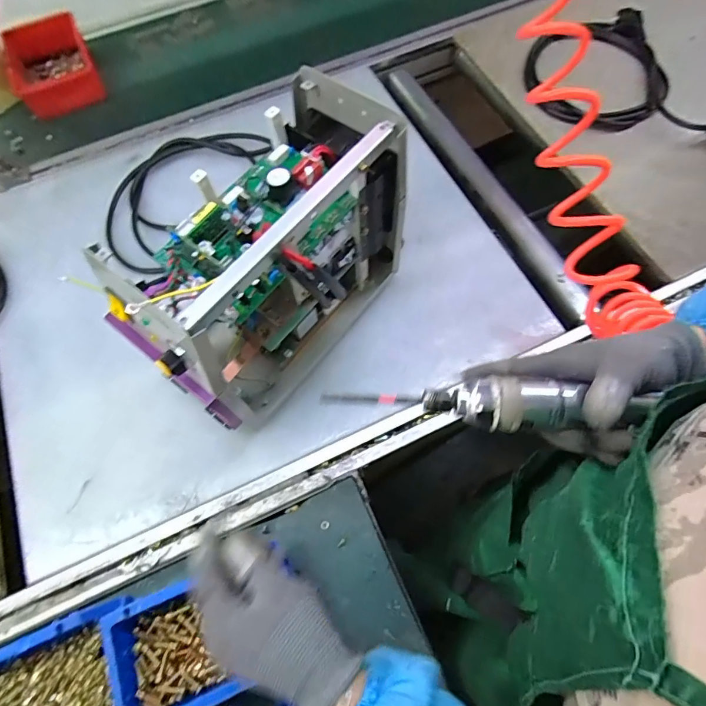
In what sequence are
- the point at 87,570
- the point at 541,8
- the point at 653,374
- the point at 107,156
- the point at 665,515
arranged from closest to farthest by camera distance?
1. the point at 665,515
2. the point at 653,374
3. the point at 87,570
4. the point at 107,156
5. the point at 541,8

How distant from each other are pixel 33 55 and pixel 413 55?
29.62 inches

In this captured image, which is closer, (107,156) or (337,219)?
(337,219)

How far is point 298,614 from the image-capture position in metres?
0.289

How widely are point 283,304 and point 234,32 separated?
2.599 feet

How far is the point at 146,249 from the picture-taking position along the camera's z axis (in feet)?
2.063

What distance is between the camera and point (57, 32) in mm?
818

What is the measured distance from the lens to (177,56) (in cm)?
84.3

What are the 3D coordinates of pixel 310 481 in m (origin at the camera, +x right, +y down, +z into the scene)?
(-0.050, 0.151, 0.501)

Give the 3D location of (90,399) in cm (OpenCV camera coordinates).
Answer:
(-33.7, 6.0, 54.8)

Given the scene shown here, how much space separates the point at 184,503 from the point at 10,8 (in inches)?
51.39

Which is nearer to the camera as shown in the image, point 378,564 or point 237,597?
point 237,597

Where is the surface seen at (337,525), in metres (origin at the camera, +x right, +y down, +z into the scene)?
(-0.017, 0.186, 0.461)

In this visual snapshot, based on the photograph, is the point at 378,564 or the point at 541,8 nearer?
the point at 378,564

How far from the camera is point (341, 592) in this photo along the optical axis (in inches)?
17.15

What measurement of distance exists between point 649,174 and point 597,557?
0.681 metres

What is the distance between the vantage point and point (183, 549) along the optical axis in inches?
18.72

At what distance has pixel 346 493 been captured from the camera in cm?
47.2

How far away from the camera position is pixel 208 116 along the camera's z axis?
76.1 centimetres

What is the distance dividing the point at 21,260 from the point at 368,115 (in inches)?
22.20

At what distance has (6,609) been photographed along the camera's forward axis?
0.460 meters

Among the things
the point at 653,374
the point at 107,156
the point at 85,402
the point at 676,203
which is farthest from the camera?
the point at 107,156

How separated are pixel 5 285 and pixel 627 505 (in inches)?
31.13
